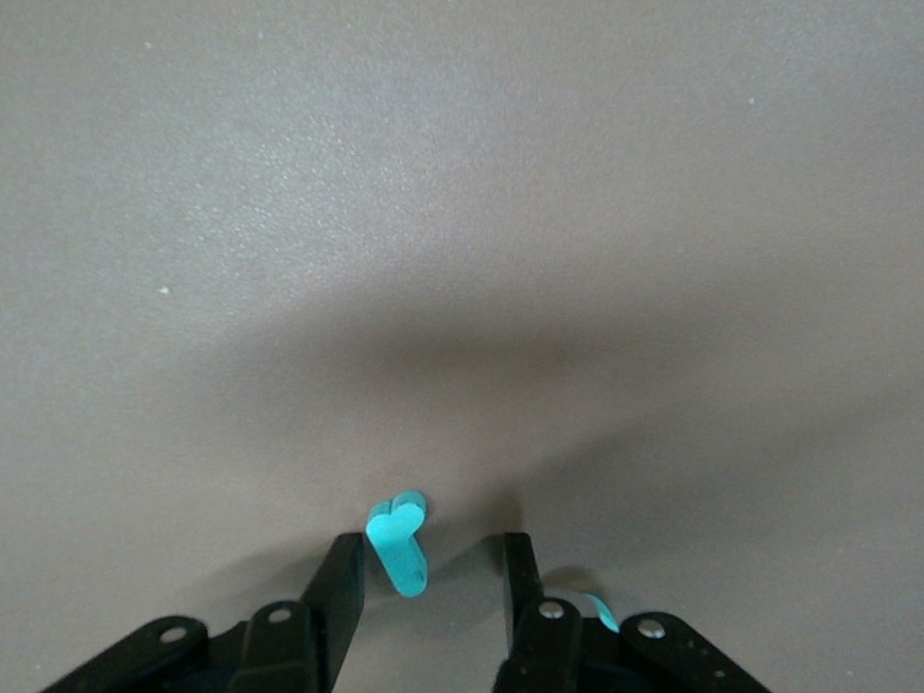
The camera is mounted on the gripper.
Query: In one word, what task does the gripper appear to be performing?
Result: Grasping
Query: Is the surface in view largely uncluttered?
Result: Yes, most of the surface is bare.
Query: What's the depth of the thing at (396, 543) in this frame, in m?
Result: 0.150
Query: Can the hand, opened 0.03 meters, get around the thing at (396, 543)?
Result: yes
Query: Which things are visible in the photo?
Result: Black gripper fingers, a small turquoise piece, a partly hidden turquoise-edged object, and a greyish surface.
